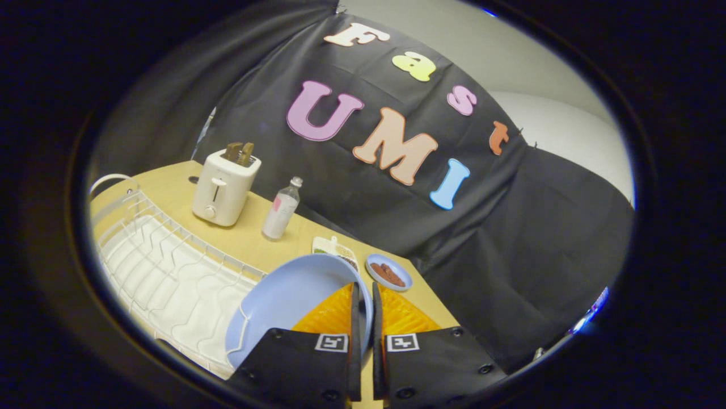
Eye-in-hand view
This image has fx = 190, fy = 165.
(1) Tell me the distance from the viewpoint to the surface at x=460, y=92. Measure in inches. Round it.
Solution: 33 in
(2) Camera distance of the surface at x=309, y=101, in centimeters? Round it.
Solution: 70 cm
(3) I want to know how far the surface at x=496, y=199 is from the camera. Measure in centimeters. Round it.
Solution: 110 cm
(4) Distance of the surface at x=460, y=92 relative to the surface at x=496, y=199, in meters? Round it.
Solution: 0.88 m
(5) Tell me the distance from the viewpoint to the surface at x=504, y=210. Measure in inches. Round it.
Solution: 41 in
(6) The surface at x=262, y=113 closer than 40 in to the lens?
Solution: yes
